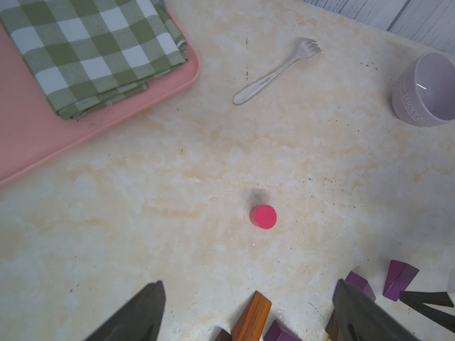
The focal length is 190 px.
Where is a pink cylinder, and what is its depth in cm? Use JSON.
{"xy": [262, 217], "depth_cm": 24.8}
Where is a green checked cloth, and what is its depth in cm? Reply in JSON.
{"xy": [88, 50], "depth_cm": 23.2}
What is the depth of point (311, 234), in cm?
29.4
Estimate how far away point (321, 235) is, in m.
0.298
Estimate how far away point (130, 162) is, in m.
0.245
